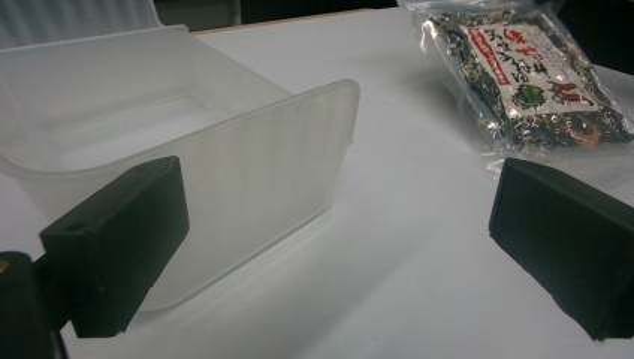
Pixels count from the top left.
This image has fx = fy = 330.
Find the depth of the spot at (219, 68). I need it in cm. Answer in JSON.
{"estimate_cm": 25.9}
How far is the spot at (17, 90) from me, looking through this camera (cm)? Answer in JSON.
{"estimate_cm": 21.2}
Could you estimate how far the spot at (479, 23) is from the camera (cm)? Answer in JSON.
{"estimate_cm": 34.2}
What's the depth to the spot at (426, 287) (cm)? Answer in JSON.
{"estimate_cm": 17.2}
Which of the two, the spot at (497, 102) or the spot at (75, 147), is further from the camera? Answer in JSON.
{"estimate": "spot at (497, 102)"}
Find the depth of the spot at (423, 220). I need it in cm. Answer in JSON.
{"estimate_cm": 21.0}
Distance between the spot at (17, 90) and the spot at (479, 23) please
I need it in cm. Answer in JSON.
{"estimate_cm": 40.6}
